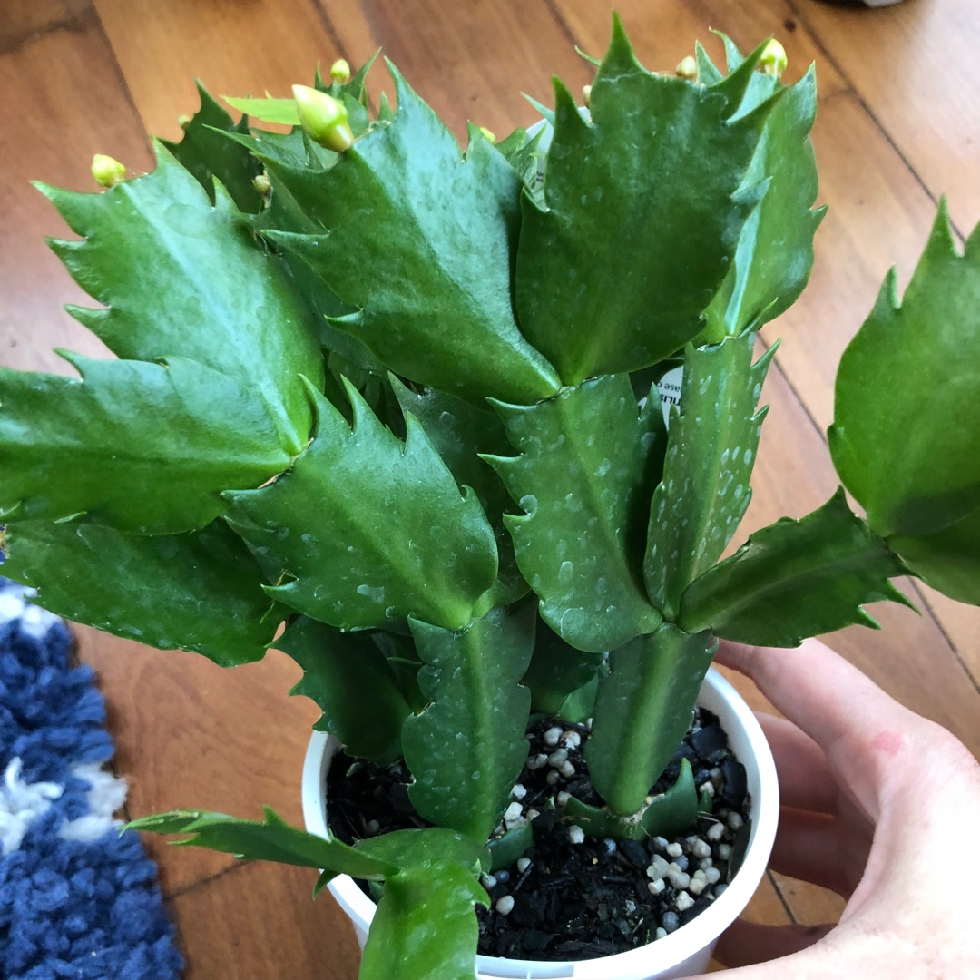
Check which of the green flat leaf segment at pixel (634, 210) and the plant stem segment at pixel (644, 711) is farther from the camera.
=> The plant stem segment
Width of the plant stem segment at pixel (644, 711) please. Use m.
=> 0.017 metres
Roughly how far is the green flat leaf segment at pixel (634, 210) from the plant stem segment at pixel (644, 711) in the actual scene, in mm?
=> 93 millimetres
